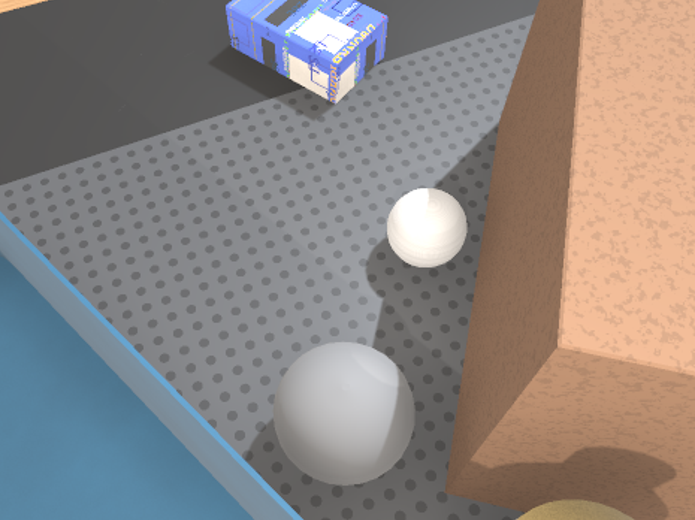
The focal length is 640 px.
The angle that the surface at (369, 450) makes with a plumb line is 38 deg.
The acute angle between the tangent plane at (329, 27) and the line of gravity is 90 deg.
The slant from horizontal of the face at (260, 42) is 90 deg.
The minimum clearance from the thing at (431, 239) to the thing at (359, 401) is 6.8 cm.
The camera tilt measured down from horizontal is 58 deg.
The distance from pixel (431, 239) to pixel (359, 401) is 11.4 cm.
